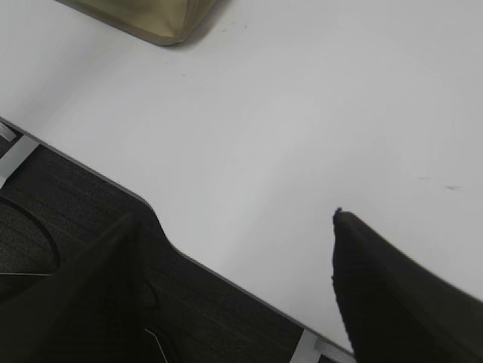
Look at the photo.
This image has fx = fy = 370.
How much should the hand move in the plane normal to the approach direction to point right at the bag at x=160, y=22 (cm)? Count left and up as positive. 7.3, 5.1
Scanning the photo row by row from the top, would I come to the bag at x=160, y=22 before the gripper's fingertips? yes
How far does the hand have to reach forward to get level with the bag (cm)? 30.1
